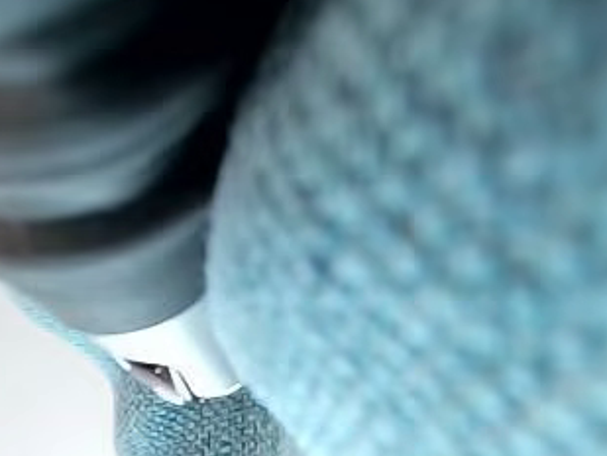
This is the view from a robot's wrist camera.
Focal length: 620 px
### I'd like the distance from the camera to the spot at pixel (497, 236). Use millimeters. Digits only.
54

### At what distance from the camera does the spot at pixel (331, 335) appear? Use millimeters. Digits only.
70

### In this photo, does the spot at pixel (331, 152) lie less than 100 mm from the point the shot was taken from?
Yep.

### Please tell me the depth of the spot at pixel (150, 321) as seen from the camera. Use millimeters. Digits only.
91

